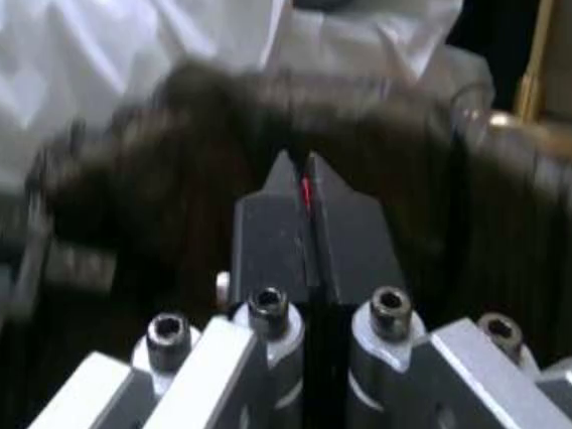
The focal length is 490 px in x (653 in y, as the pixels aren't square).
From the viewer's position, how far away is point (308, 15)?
0.602 metres

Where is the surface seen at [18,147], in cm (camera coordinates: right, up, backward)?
(-22.9, 4.3, -40.5)

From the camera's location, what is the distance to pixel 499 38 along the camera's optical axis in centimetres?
76.2

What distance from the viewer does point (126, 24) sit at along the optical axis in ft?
1.376

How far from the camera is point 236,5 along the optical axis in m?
0.437

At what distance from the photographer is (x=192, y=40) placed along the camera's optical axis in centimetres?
43.3

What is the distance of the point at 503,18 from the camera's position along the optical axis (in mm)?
755

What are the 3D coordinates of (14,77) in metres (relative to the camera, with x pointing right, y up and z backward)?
(-0.227, 0.086, -0.393)

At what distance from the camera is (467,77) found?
0.715 meters

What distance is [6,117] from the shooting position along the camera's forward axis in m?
0.395

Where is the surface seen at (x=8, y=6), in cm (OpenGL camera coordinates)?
(-23.0, 13.0, -38.8)

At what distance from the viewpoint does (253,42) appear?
0.445 m

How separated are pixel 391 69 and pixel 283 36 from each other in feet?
0.659
